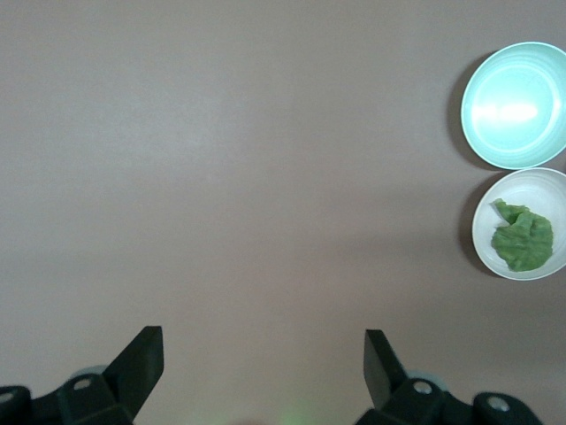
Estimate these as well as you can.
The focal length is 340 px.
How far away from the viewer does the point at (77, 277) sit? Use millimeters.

633 millimeters

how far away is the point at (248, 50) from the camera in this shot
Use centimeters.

56 centimeters

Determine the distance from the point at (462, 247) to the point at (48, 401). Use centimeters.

65 centimeters

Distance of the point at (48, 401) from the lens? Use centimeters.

10 centimeters

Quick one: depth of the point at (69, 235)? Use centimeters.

62 centimeters

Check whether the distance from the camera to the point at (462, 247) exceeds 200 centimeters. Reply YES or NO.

NO

